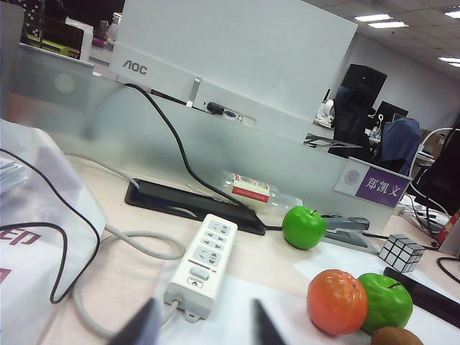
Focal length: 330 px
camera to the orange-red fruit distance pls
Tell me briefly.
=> About 39.6 centimeters.
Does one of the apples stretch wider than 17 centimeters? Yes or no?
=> No
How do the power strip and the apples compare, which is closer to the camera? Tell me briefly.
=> The nearer one is the power strip.
